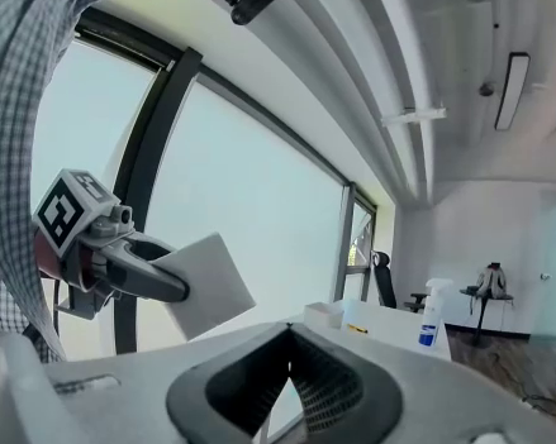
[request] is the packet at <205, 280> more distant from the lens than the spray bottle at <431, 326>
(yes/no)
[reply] no
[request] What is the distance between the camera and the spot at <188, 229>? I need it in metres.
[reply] It's about 0.801 metres away.
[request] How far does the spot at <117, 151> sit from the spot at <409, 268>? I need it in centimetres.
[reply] ~379.1 centimetres
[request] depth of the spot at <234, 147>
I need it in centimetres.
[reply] The spot at <234, 147> sits about 94.7 centimetres away.
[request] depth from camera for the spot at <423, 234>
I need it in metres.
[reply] It's about 2.778 metres away.
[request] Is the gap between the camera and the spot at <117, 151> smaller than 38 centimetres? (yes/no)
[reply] no
